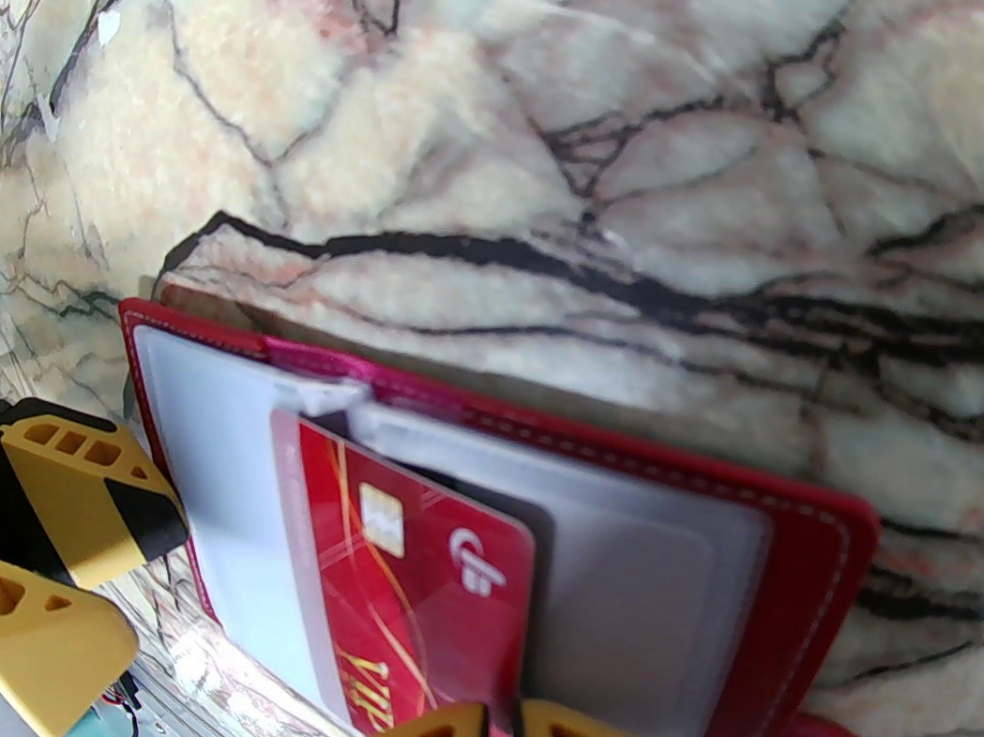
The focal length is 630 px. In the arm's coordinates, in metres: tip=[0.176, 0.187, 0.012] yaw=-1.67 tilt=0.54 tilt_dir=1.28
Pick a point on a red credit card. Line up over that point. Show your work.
Red credit card: at (425, 573)
Where the gripper would land: (523, 673)
Error right in the picture ≈ -0.018 m
Error up in the picture ≈ 0.013 m
Picture right, in the arm's axes = (cos(yaw), sin(yaw)) = (cos(-1.67), sin(-1.67)) = (-0.099, -0.995)
Picture up, in the arm's axes = (-sin(yaw), cos(yaw)) = (0.995, -0.099)
Move = error right × picture right + error up × picture up = -0.018 × (-0.099, -0.995) + 0.013 × (0.995, -0.099) = (0.015, 0.017) m
New position = tip + move = (0.176, 0.187) + (0.015, 0.017) = (0.191, 0.204) m
Length of the move = √(0.015² + 0.017²) = 0.023 m
Already lined up (within 0.02 m)? 0.023 ≥ 0.02, so no
